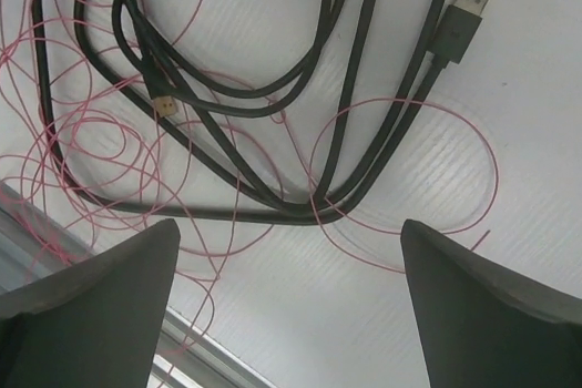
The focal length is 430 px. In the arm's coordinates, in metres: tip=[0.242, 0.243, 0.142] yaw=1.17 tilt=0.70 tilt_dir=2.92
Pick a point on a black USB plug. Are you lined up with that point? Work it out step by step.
Black USB plug: at (460, 21)
Where the gripper would land, going straight down: (320, 169)
Gap right in the image ≈ 0.078 m
Gap up in the image ≈ 0.086 m
Image right, in the arm's axes = (cos(yaw), sin(yaw)) = (cos(1.17), sin(1.17)) = (0.390, 0.921)
Image up, in the arm's axes = (-sin(yaw), cos(yaw)) = (-0.921, 0.390)
Move = gap right · image right + gap up · image up = 0.078 · (0.390, 0.921) + 0.086 · (-0.921, 0.390) = (-0.049, 0.105) m
Goal = tip + move = (0.242, 0.243) + (-0.049, 0.105) = (0.193, 0.348) m
Length of the move = √((-0.049)² + 0.105²) = 0.116 m
Lined up (within 0.02 m)? 0.116 ≥ 0.02, so no
